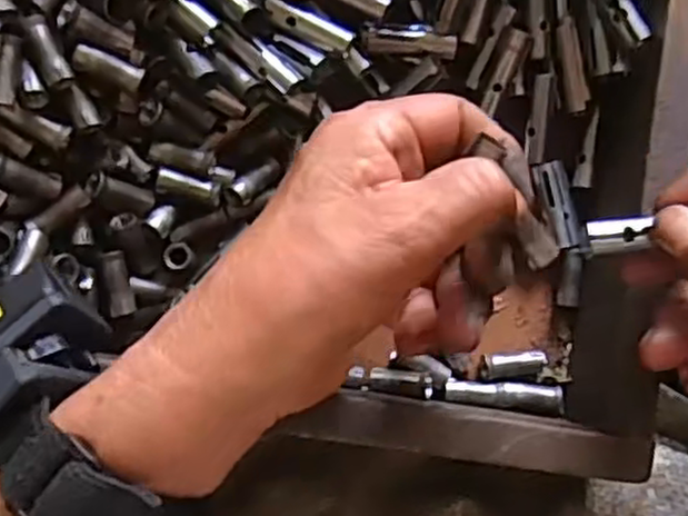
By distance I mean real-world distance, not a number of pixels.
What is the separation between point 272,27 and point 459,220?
145 mm

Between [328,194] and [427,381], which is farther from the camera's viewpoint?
[427,381]

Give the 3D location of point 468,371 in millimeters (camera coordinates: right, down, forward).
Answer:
(52, 48, 341)

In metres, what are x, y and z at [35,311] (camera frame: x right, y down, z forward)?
(-0.091, 0.016, 0.245)

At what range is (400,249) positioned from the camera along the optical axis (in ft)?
0.704

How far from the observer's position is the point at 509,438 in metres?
0.286

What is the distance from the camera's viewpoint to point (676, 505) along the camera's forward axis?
32.7cm

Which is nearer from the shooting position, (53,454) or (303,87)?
(53,454)

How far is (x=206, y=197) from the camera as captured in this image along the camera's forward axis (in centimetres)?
32.6

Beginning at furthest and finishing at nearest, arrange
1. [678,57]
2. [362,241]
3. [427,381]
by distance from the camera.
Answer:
[427,381] → [678,57] → [362,241]

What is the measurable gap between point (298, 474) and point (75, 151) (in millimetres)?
157

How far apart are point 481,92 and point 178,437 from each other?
0.636 ft

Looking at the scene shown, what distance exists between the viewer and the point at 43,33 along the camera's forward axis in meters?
0.291

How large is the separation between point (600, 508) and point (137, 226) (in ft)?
0.719

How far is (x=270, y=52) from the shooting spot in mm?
316

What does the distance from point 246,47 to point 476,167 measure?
13.2 centimetres

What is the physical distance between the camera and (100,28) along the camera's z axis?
29.3 centimetres

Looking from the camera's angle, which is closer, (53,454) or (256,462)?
(53,454)

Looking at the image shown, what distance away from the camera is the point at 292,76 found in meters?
0.312

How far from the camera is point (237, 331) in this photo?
0.217 metres

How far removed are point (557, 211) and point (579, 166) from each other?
0.023 meters

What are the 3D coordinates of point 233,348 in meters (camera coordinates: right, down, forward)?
(-0.029, 0.024, 0.217)

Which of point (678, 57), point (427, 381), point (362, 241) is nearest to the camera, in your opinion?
point (362, 241)
